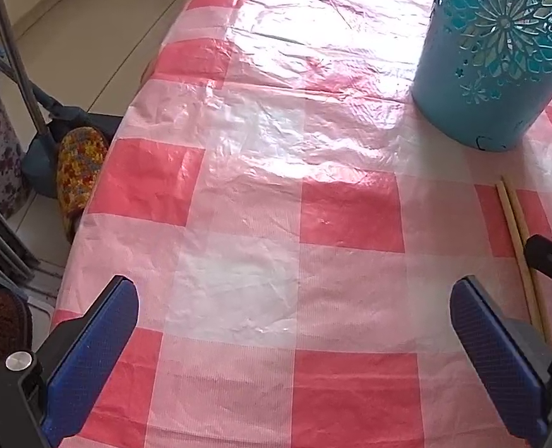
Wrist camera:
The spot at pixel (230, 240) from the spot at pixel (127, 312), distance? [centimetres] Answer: roughly 8.6 centimetres
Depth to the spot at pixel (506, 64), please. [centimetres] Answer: roughly 18.5 centimetres
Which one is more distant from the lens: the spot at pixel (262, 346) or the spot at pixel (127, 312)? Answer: the spot at pixel (262, 346)
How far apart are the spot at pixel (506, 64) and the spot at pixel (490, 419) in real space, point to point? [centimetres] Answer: roughly 19.4 centimetres
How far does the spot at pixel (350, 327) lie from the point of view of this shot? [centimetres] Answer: roughly 17.2 centimetres
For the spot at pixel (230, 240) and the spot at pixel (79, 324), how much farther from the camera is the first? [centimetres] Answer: roughly 10.3 centimetres
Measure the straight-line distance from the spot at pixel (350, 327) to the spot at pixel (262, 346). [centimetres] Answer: roughly 4.1 centimetres
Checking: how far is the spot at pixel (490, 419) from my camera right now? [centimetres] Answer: roughly 14.7 centimetres
